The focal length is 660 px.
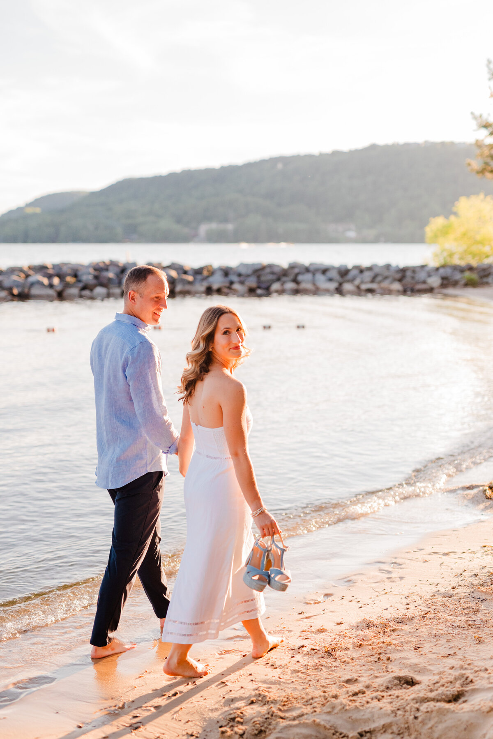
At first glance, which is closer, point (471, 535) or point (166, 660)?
point (166, 660)

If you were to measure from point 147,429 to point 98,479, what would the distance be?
1.43 ft

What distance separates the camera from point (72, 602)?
15.9 feet

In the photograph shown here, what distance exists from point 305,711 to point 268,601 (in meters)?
1.72

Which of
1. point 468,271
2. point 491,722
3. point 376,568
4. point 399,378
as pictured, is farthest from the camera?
point 468,271

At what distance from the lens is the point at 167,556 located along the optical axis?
5.61 metres

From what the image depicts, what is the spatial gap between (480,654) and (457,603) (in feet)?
2.60

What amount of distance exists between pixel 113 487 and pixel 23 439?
20.1 feet

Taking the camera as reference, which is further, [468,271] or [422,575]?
[468,271]

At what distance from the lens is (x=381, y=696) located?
288cm

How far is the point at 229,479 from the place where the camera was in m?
3.41

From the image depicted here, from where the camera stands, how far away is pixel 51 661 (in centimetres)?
397

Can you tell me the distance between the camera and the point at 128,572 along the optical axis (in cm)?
374

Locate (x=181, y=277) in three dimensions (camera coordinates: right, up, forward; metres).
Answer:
(-3.97, 5.60, 40.09)

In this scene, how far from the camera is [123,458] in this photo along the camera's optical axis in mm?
3629

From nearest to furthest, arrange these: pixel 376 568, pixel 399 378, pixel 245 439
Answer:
pixel 245 439, pixel 376 568, pixel 399 378

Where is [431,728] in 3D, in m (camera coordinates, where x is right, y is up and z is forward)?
(0.72, -1.40, 2.57)

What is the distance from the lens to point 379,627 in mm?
3771

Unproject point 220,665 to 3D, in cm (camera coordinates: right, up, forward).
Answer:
(-15, -165, 367)

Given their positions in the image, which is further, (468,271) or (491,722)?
(468,271)

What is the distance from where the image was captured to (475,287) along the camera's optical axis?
40.0m

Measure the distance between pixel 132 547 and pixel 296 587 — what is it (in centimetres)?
159

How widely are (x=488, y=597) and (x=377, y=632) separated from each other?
2.50ft
